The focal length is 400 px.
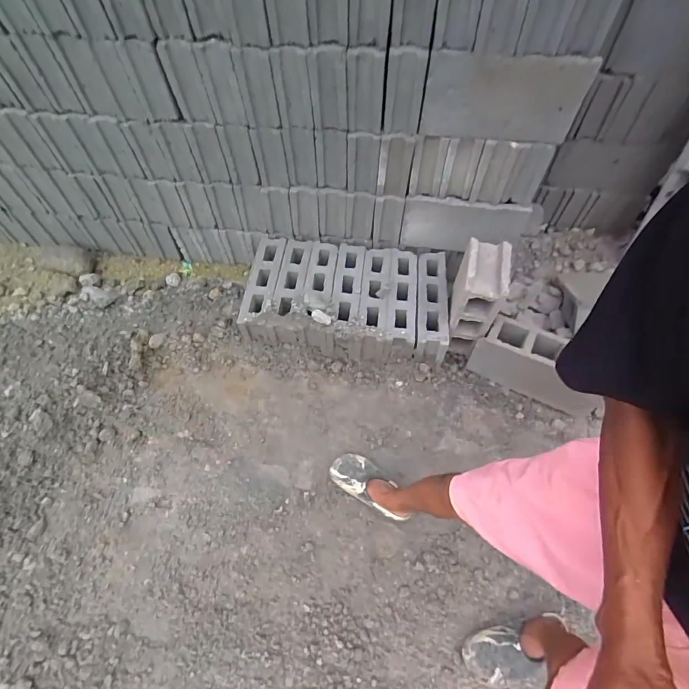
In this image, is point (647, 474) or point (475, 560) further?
point (475, 560)

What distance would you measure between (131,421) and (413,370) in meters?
0.963

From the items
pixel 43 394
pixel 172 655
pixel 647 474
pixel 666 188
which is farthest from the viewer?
pixel 666 188

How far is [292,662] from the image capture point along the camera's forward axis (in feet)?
3.306

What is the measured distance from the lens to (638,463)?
14.35 inches

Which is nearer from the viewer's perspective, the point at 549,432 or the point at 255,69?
the point at 255,69

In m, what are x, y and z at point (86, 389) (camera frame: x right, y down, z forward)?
(-0.845, 0.148, 1.315)

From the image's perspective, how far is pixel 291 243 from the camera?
153.2 centimetres

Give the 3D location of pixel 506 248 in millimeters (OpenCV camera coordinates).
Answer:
(500, -297, 1237)

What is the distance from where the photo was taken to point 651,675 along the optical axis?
321 millimetres

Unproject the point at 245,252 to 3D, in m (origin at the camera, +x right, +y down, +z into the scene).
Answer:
(-0.412, -0.382, 1.666)

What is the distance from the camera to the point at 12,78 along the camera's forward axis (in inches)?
46.22

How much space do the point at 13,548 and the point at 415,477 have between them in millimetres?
1170

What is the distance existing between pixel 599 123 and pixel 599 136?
52mm

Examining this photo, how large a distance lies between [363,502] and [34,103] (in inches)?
62.41

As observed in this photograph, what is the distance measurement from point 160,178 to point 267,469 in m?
1.060

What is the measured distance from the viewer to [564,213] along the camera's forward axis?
181.3cm

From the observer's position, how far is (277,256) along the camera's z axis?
1515mm

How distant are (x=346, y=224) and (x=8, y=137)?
3.822 feet

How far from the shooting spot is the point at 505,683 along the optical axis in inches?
38.68

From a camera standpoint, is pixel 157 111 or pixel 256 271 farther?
pixel 256 271

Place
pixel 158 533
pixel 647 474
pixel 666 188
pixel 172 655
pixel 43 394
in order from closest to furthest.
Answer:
pixel 647 474 → pixel 172 655 → pixel 158 533 → pixel 43 394 → pixel 666 188

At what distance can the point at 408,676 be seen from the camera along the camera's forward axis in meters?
1.010
